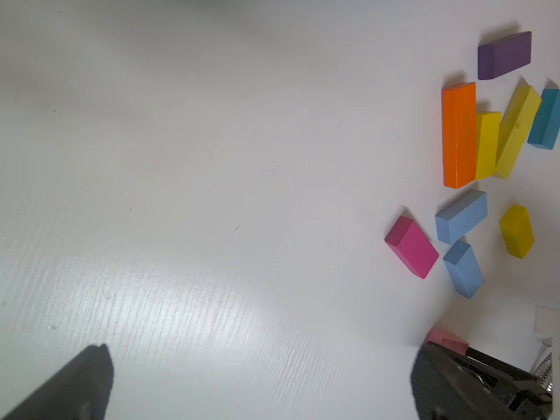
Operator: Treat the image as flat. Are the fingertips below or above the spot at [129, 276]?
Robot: below
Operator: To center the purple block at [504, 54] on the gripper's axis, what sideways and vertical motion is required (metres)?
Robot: 0.227 right; 0.058 up
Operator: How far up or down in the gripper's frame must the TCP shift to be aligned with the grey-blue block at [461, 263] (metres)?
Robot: 0.130 down
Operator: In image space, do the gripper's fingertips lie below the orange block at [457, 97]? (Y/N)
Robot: Y
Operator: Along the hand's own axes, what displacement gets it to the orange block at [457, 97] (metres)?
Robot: 0.173 right; 0.028 up; 0.218 forward
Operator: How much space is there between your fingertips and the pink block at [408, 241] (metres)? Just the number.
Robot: 0.232
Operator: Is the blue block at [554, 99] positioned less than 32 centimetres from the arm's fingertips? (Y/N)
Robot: N
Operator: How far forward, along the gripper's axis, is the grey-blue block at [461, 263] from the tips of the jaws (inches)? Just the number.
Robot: 7.8
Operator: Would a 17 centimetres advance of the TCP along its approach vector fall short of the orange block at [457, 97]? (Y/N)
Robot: Y
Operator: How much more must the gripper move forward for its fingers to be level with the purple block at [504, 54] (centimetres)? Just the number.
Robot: 25.0
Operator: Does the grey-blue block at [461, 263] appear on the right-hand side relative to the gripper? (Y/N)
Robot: Y
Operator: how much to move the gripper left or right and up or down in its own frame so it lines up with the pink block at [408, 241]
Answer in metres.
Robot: 0.133 right; 0.084 down
